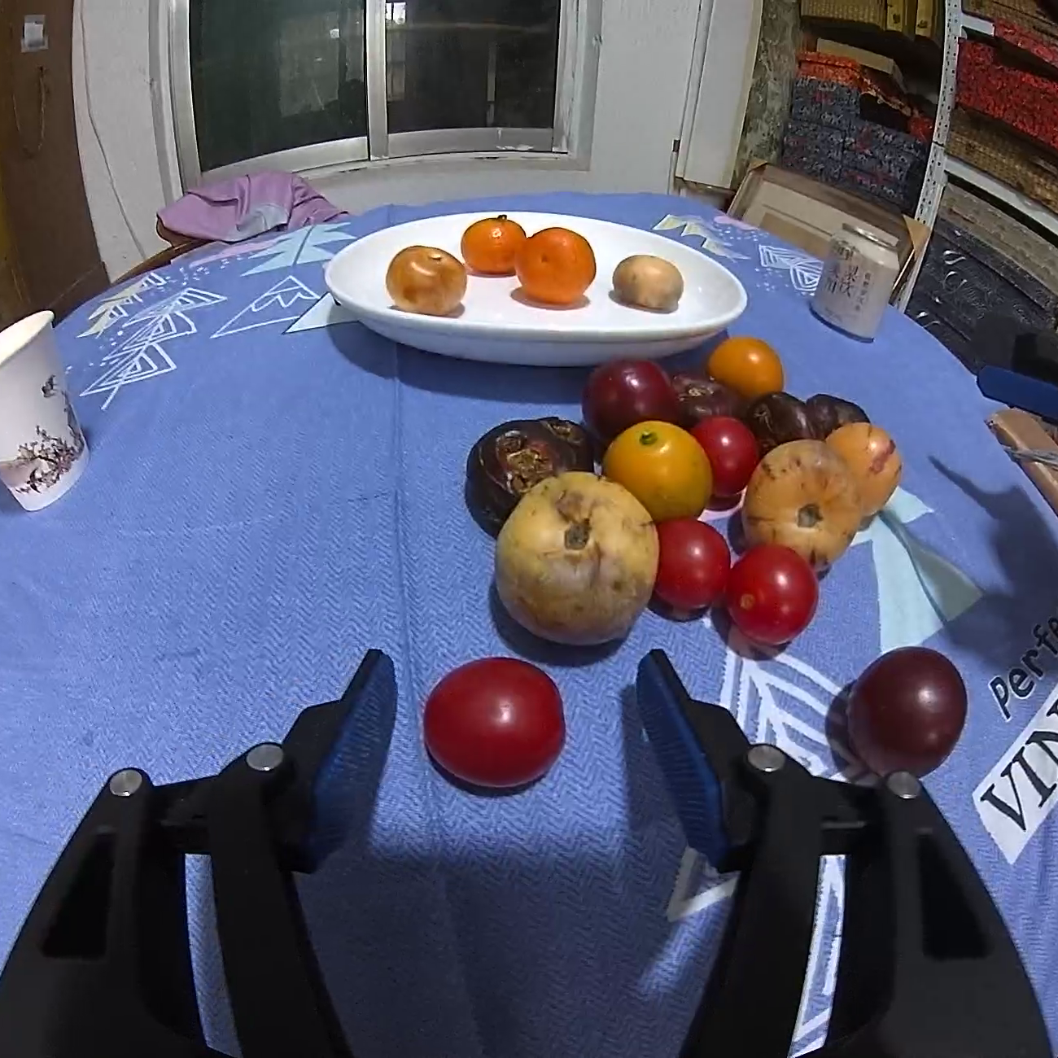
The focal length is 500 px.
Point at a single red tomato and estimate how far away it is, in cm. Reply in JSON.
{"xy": [494, 721], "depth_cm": 10.1}
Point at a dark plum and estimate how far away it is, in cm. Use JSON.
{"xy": [906, 712], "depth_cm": 9.5}
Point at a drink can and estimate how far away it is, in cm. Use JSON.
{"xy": [852, 280], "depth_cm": 29.2}
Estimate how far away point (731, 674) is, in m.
0.136
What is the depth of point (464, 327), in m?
0.191
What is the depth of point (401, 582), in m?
0.154
